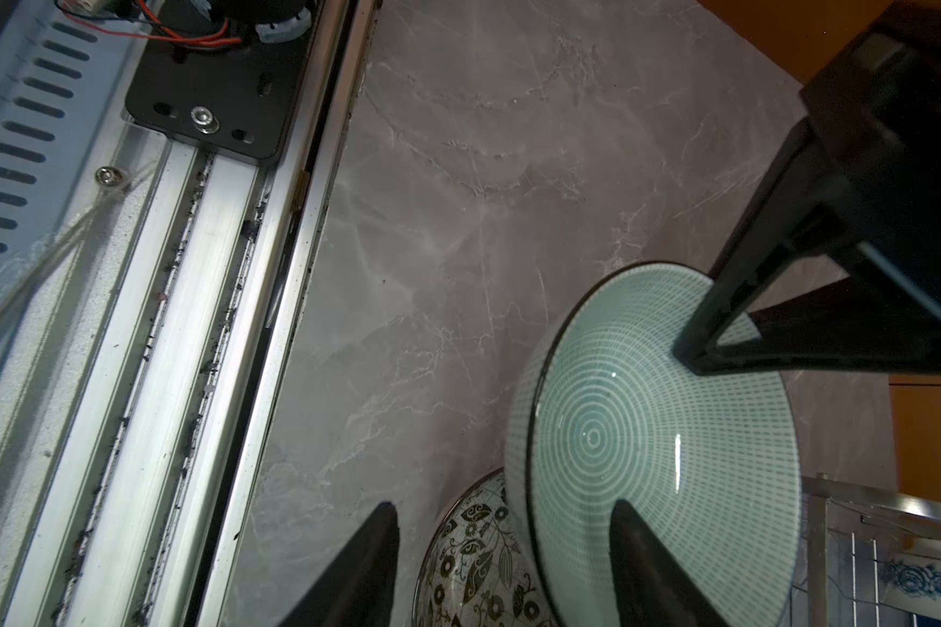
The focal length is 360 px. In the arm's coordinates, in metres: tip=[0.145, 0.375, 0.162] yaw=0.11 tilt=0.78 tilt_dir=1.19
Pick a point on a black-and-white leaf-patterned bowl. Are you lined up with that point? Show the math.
Black-and-white leaf-patterned bowl: at (479, 603)
Spot straight below the gripper: (507, 521)
Error right in the image ≈ 0.045 m, after correcting for the viewing angle (in raw pixels, the point is left of the landing spot)
Error up in the image ≈ -0.084 m
Image right, in the arm's axes = (cos(yaw), sin(yaw)) = (cos(0.11), sin(0.11)) = (0.994, 0.110)
Image up, in the arm's axes = (-sin(yaw), cos(yaw)) = (-0.110, 0.994)
Move = error right × image right + error up × image up = 0.045 × (0.994, 0.110) + (-0.084) × (-0.110, 0.994) = (0.054, -0.079) m
Goal = tip + move = (0.145, 0.375) + (0.054, -0.079) = (0.199, 0.296) m
Length of the move = √(0.054² + (-0.079)²) = 0.096 m
Lined up (within 0.02 m)? 0.096 ≥ 0.02, so no
